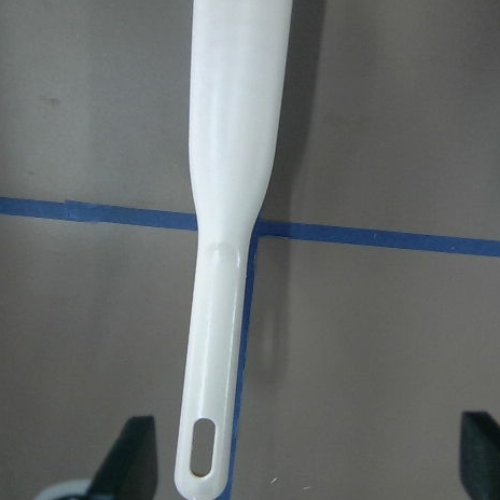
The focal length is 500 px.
(1) Report the horizontal and vertical correction that brings the gripper in line with the white brush handle at (x=228, y=200). Measure in cm. Digits only. Use signs: + is left and down.
Solution: [3.0, -7.2]
(2) How far forward is the white brush handle at (x=228, y=200), measured from the fingertips along where the gripper points? Measure in cm. Digits only.
Solution: 6.7
